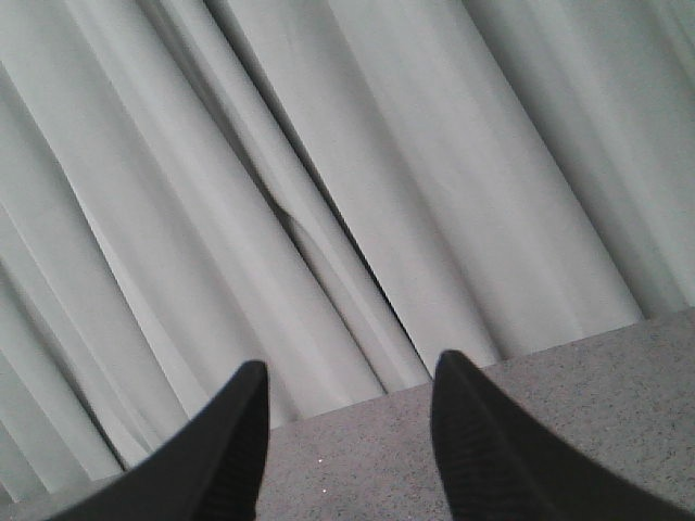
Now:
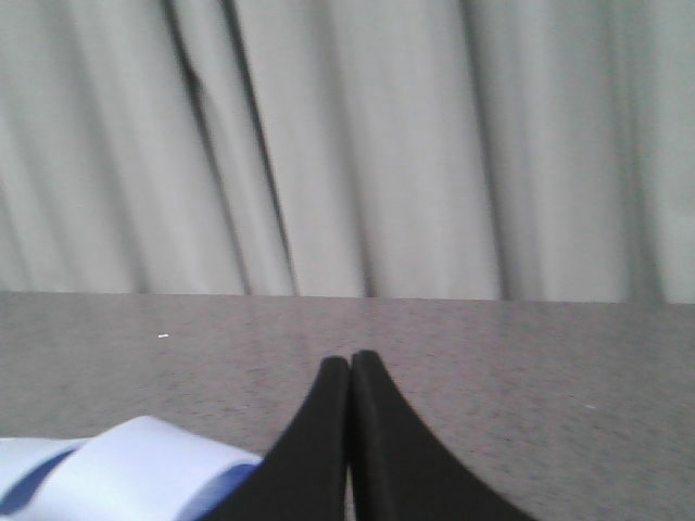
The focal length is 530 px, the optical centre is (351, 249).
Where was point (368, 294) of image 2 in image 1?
[502, 358]
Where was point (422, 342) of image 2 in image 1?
[572, 394]
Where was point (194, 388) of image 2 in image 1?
[362, 507]
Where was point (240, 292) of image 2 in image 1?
[379, 394]
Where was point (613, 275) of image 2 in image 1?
out of view
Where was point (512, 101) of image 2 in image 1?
[567, 125]
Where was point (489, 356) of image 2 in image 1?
[649, 389]
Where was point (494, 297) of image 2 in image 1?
[634, 321]
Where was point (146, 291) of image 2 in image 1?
[295, 419]
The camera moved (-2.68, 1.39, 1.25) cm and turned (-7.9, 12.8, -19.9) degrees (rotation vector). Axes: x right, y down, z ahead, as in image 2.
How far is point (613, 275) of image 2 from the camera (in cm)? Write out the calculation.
In image 1: out of view, so can't triangulate
Depth by eye ≈ 58.5 cm
